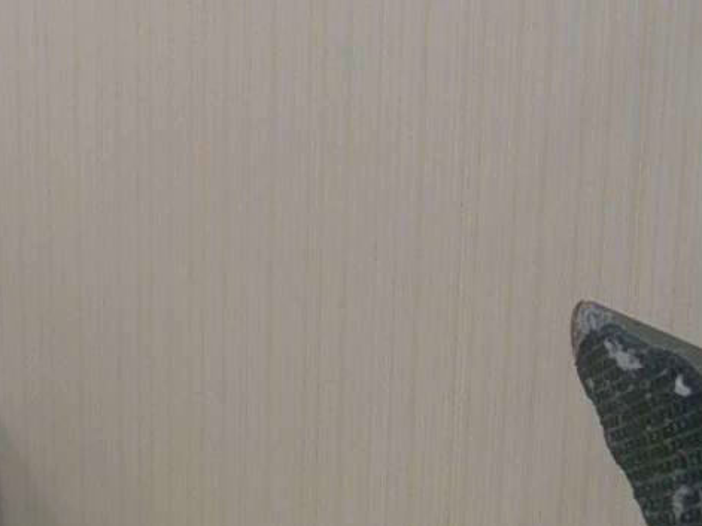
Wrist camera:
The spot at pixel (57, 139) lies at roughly 36.7 inches from the camera.
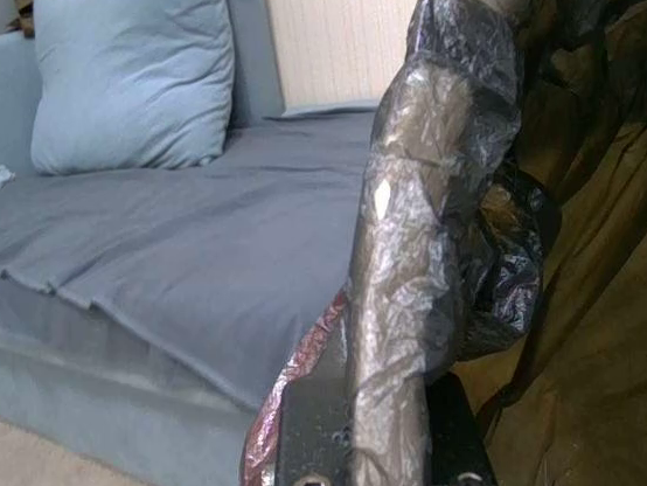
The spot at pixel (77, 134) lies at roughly 49.5 inches from the camera.
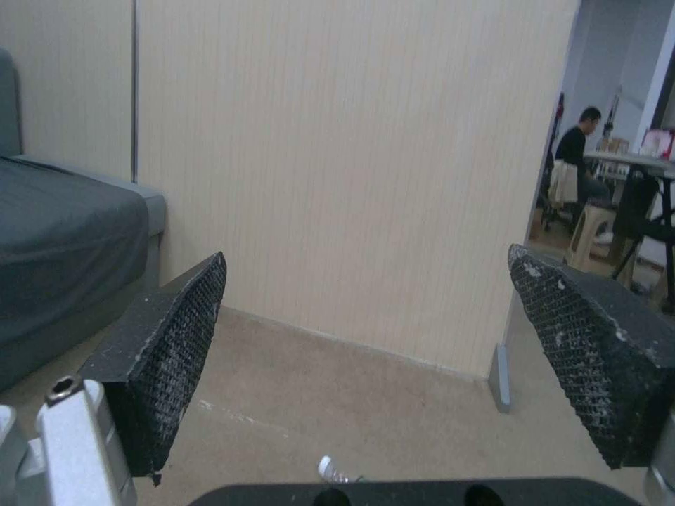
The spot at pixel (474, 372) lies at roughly 43.5 inches from the camera.
